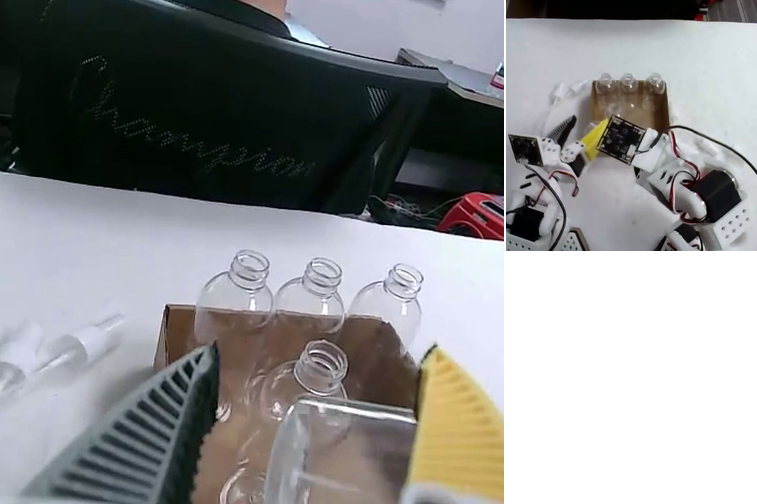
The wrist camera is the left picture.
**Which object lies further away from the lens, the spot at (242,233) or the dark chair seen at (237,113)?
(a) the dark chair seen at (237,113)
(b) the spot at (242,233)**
a

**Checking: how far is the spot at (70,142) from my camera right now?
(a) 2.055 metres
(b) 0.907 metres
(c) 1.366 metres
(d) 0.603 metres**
d

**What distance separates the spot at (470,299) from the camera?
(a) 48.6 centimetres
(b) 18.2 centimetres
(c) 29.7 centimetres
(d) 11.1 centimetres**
a

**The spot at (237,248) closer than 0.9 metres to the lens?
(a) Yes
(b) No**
a

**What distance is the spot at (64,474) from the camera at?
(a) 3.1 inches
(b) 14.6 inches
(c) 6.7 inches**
a

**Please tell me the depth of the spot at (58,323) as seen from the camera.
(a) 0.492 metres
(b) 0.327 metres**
b

